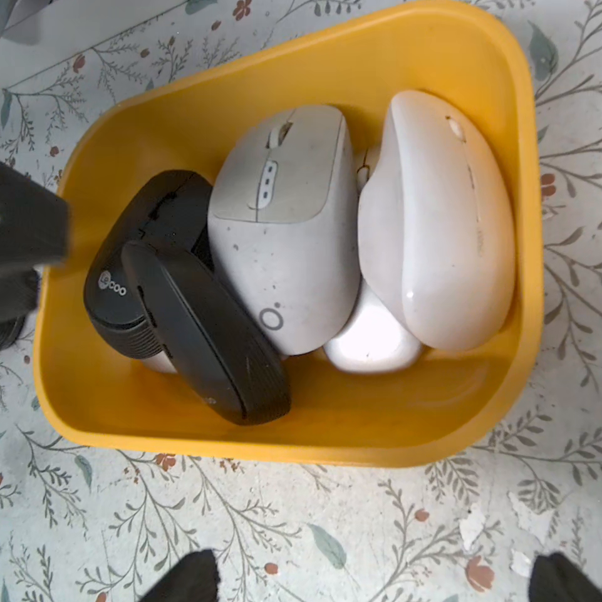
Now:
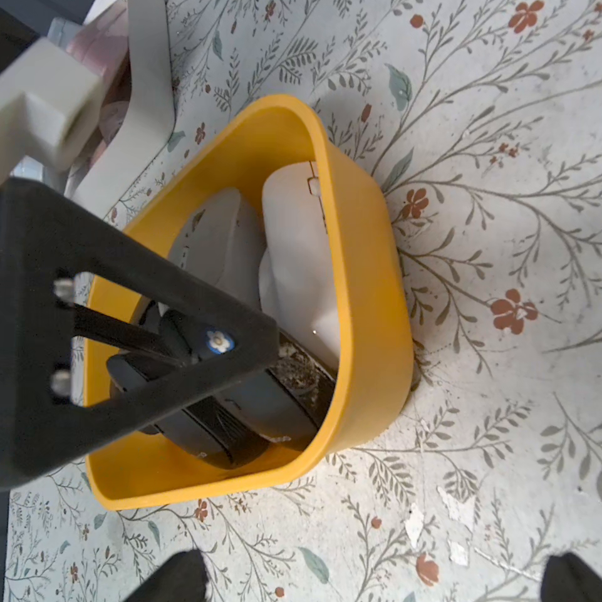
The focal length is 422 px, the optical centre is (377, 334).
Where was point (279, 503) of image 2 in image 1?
[288, 471]
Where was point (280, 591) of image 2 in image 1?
[272, 567]
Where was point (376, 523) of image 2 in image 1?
[421, 515]
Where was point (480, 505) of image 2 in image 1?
[559, 520]
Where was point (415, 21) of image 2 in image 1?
out of view
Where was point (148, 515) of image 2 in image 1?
[78, 448]
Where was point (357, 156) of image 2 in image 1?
hidden
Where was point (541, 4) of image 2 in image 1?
out of view
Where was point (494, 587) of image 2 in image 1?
out of view
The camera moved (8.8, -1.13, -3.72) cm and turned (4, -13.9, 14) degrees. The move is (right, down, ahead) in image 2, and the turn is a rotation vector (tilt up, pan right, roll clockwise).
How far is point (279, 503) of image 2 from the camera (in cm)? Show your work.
Match in image 1: (288, 471)
Lens distortion: small, but non-square pixels can throw off triangulation
Depth ≈ 26.3 cm
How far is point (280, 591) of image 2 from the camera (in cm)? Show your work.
Match in image 1: (272, 567)
Lens distortion: small, but non-square pixels can throw off triangulation
Depth ≈ 25.4 cm
